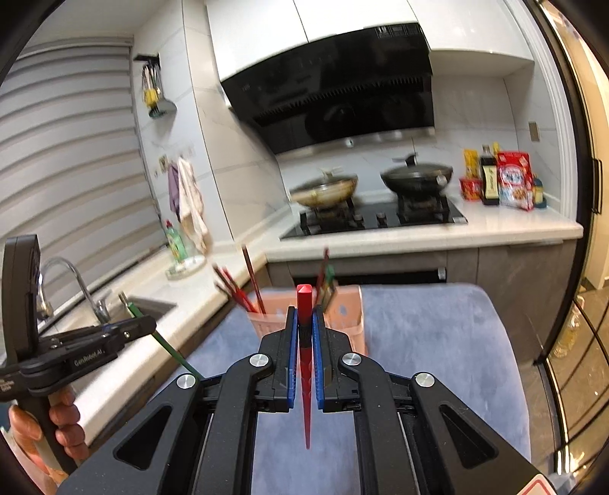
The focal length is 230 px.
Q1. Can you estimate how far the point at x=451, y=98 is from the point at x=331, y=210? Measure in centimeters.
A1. 91.2 cm.

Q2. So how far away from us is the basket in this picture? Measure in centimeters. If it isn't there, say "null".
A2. 39.5 cm.

